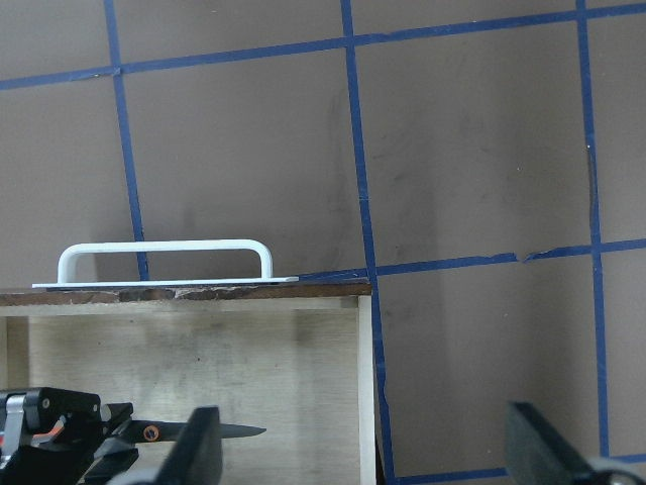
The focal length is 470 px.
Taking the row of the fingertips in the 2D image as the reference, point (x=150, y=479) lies below it.
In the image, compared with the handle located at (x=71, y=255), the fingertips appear lower.
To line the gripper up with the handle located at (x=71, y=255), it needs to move 21.3 centimetres to the left.
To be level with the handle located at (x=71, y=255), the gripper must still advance 21.2 centimetres.
